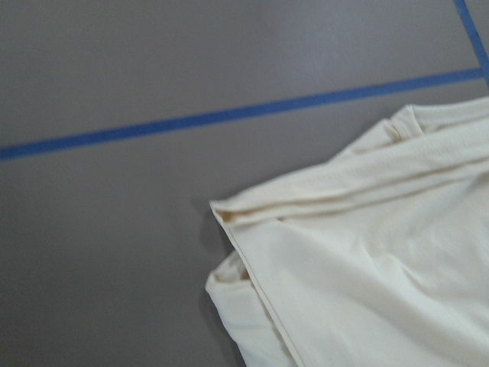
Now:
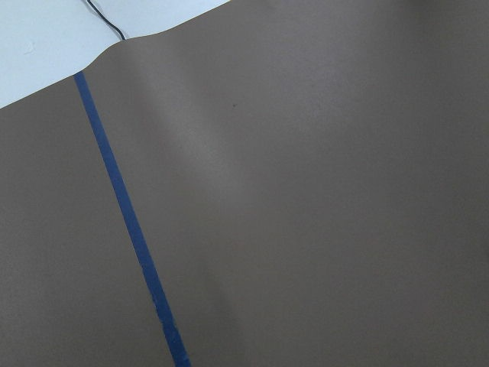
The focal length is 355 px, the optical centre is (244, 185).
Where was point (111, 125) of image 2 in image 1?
out of view
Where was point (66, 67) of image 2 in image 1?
out of view
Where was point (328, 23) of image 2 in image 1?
out of view
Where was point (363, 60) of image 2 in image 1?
out of view
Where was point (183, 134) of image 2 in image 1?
out of view
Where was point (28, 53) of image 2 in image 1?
out of view
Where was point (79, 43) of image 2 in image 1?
out of view
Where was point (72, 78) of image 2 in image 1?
out of view
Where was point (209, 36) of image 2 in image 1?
out of view
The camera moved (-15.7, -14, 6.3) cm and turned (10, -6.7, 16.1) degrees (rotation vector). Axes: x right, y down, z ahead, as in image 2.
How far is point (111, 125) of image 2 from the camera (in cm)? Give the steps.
In image 1: out of view, so can't triangulate
Depth: about 32.6 cm
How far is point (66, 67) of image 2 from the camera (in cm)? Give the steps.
In image 1: out of view, so can't triangulate
Depth: about 49.9 cm
